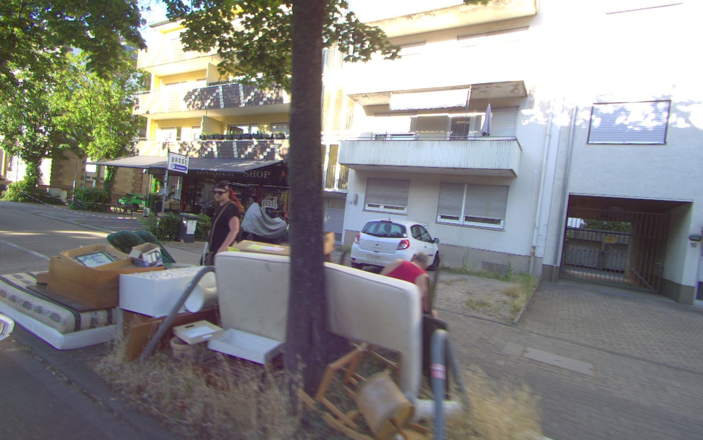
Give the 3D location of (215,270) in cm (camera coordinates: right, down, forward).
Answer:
(-184, 52, 483)

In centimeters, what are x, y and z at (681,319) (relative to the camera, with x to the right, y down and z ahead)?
(747, 196, 821)

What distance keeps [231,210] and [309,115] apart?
2.30m

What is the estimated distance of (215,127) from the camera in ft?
65.9

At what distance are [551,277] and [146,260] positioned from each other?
471 inches

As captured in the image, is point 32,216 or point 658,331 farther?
point 32,216

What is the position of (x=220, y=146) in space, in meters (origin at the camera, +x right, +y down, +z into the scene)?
(-6.73, -4.06, 18.30)

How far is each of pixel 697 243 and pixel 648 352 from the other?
7333 mm

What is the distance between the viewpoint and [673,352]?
221 inches

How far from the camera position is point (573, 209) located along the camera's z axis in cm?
1383

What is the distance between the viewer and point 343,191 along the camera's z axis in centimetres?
1639

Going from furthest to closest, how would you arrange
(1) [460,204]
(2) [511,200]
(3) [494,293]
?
(1) [460,204], (2) [511,200], (3) [494,293]

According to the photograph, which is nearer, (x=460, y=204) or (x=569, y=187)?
(x=569, y=187)

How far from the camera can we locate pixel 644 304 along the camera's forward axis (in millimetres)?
9816

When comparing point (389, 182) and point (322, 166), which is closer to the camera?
point (322, 166)

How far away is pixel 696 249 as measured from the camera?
33.7 feet

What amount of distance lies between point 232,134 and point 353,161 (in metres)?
9.90

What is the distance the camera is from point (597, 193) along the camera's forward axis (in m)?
11.5

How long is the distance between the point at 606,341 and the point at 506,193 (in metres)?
7.81

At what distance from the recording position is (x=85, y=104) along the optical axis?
22.3m

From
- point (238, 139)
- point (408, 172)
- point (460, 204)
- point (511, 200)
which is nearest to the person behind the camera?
point (511, 200)

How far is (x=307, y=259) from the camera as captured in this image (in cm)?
280

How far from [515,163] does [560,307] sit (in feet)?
17.2
